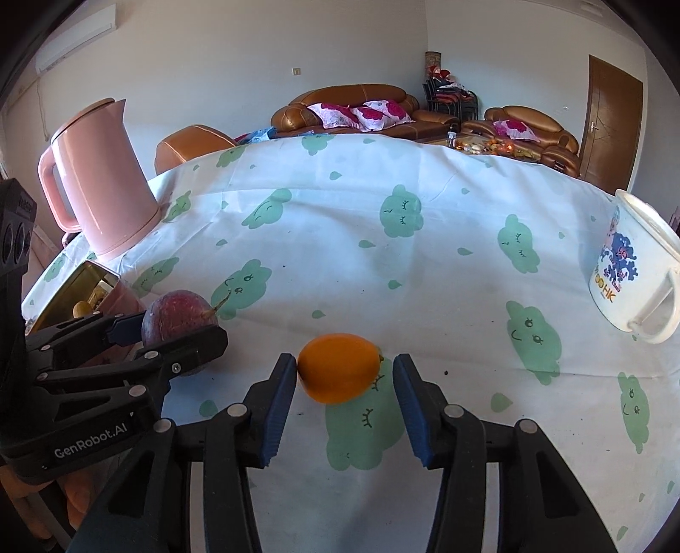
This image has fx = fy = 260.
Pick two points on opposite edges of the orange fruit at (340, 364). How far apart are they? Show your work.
Real size ~ 3.4 cm
Opposite edges: (337, 333), (344, 402)
Apparent size = sqrt((344 - 337)**2 + (402 - 333)**2) = 69 px
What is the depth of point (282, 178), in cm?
28.5
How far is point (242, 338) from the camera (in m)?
0.161
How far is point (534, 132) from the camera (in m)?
2.038
